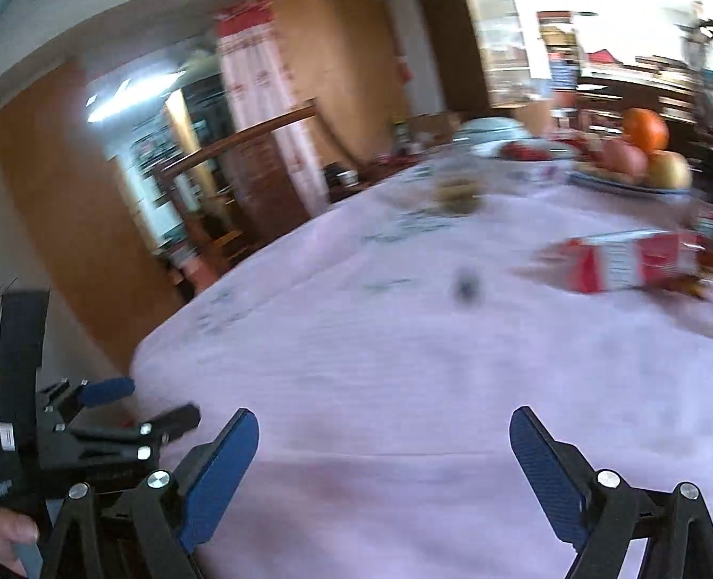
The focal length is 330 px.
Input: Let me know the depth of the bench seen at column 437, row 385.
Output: 21 centimetres
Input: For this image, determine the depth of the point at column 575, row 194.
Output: 39 centimetres
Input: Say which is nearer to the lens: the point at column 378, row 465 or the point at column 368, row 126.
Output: The point at column 378, row 465
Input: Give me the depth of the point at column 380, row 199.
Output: 48 centimetres
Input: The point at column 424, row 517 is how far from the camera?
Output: 14 centimetres
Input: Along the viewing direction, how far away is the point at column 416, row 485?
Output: 16 centimetres
